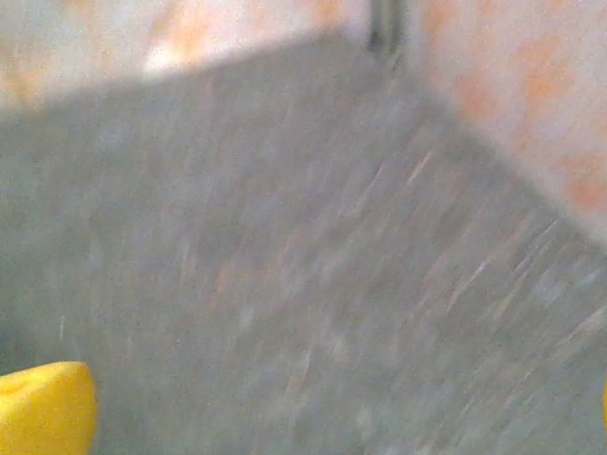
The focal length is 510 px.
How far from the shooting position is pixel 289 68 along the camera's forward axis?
0.462 meters

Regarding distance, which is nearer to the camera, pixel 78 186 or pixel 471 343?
pixel 471 343

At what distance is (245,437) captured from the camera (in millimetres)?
234

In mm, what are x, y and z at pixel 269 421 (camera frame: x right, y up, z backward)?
(-15, -88, -237)

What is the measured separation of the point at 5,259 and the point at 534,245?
320 millimetres

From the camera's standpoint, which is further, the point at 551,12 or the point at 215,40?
the point at 215,40

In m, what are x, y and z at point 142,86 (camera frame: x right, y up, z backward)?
(-0.144, 0.127, -0.462)

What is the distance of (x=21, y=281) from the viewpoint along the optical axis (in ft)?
1.030

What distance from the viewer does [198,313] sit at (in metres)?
0.284

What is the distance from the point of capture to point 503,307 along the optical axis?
0.864 ft

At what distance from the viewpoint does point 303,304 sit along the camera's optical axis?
280mm

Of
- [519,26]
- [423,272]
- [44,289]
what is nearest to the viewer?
[423,272]

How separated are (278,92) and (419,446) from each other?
30.6 centimetres

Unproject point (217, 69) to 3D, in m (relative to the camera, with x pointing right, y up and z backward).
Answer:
(-0.079, 0.147, -0.471)

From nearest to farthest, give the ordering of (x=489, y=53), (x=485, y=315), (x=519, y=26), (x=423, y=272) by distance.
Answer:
1. (x=485, y=315)
2. (x=423, y=272)
3. (x=519, y=26)
4. (x=489, y=53)

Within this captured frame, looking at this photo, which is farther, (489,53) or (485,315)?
(489,53)

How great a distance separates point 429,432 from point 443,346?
0.044 metres

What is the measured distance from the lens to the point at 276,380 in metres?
0.251

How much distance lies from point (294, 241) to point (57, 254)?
0.479 feet

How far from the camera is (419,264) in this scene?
0.951 ft

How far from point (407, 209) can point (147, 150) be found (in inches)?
8.02

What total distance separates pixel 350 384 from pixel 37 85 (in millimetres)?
377

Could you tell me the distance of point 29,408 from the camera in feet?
0.267
